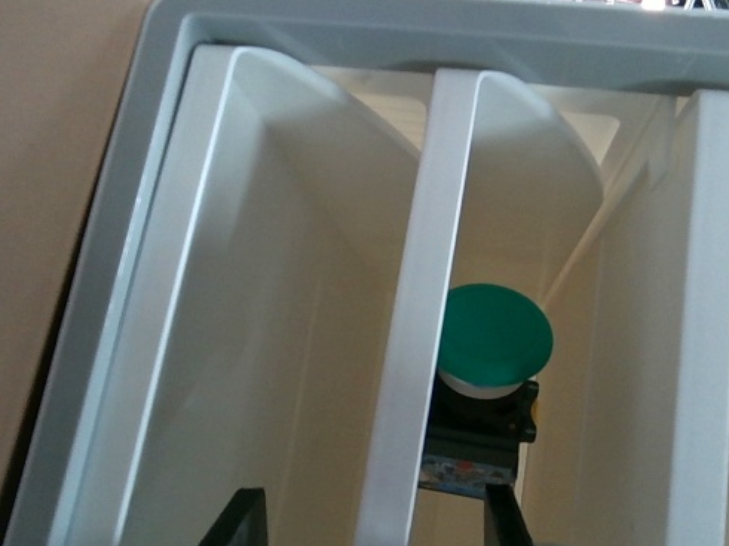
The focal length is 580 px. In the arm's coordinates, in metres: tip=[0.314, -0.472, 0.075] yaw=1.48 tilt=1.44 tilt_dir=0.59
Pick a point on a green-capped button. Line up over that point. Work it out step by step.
Green-capped button: at (495, 333)
Spot straight below the gripper: (376, 512)
Offset right in the picture: about 0.053 m
Offset up in the picture: about 0.022 m
Picture right, in the arm's axes = (cos(yaw), sin(yaw)) = (cos(1.48), sin(1.48)) = (0.091, 0.996)
Picture up, in the arm's axes = (-sin(yaw), cos(yaw)) = (-0.996, 0.091)
Move = offset right * picture right + offset up * picture up = 0.053 * (0.091, 0.996) + 0.022 * (-0.996, 0.091) = (-0.017, 0.055) m
Target = tip + move = (0.314, -0.472) + (-0.017, 0.055) = (0.297, -0.417) m
Distance to move = sqrt((-0.017)^2 + 0.055^2) = 0.058 m
Lined up before moving (within 0.02 m)? 0.058 >= 0.02, so no
